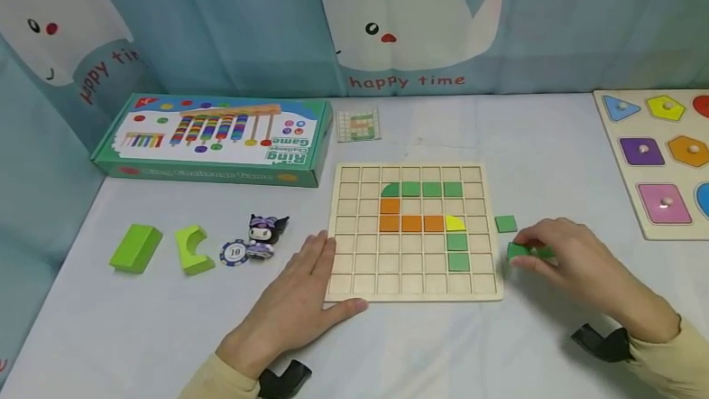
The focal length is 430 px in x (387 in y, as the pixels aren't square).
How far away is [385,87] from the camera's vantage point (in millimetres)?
690

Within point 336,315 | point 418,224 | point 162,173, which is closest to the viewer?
point 336,315

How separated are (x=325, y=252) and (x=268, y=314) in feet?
0.389

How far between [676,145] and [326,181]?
1.760 feet

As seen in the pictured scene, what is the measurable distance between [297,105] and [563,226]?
0.425 m

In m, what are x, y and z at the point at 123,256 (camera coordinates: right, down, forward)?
(-0.287, 0.077, 0.585)

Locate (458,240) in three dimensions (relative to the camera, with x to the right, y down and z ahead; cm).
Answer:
(13.7, 6.1, 56.0)

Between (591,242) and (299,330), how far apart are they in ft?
1.057

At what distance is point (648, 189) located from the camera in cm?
56.3

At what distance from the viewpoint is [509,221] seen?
568 millimetres

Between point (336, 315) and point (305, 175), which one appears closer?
point (336, 315)

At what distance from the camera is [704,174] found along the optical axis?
56.7cm

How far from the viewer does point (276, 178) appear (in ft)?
2.031

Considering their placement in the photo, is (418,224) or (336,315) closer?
(336,315)

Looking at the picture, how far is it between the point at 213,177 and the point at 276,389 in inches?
12.56

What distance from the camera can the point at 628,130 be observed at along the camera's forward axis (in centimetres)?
62.2

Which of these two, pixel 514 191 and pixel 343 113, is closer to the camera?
pixel 514 191

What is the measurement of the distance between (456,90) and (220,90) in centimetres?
39.2

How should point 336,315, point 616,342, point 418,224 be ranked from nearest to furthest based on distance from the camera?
point 616,342, point 336,315, point 418,224

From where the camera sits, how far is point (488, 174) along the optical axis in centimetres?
60.7

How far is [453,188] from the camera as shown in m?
0.602

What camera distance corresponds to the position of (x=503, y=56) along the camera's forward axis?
601 millimetres

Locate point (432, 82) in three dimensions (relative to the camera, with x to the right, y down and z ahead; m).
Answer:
(0.125, -0.210, 0.669)
